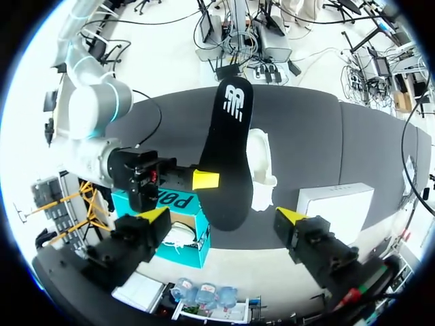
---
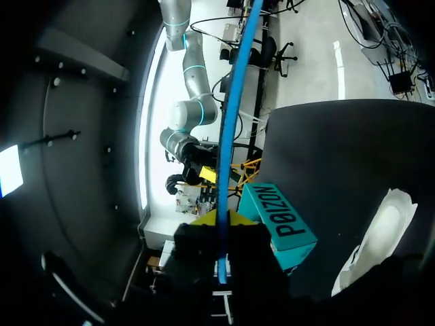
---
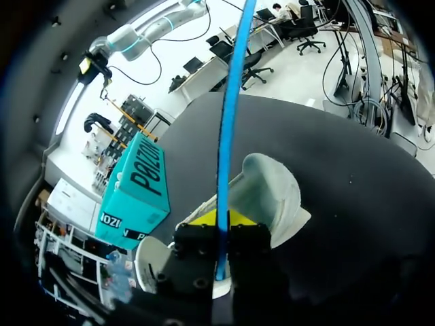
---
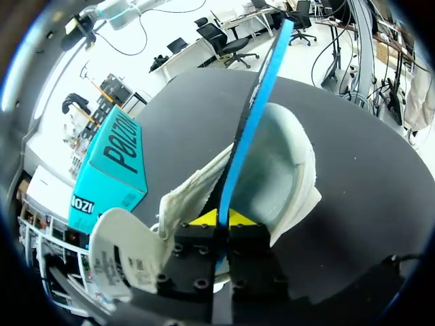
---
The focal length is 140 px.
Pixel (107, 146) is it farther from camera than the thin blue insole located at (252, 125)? Yes.
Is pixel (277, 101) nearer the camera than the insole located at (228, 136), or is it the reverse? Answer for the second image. The insole located at (228, 136).
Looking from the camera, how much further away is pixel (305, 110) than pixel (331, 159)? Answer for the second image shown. Roughly 14.6 centimeters.
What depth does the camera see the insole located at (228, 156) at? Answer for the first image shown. Roughly 20.9 centimeters.
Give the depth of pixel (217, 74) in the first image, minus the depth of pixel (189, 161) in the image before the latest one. 61.7 centimeters.
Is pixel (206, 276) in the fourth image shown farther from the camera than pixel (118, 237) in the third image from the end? No.
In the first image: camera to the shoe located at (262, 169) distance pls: Roughly 41.1 centimeters.
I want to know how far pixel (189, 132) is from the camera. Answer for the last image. Roughly 32.8 centimeters.
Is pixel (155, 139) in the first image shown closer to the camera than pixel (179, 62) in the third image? Yes.
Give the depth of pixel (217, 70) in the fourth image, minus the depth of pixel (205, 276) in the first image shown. -116.7 centimeters.
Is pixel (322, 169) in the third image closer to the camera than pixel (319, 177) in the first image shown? Yes.
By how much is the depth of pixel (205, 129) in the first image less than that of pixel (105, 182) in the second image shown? 177.6 centimeters.
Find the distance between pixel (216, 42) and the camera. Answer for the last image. Roughly 161.1 centimeters.
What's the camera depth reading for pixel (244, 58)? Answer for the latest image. Roughly 208.8 centimeters.
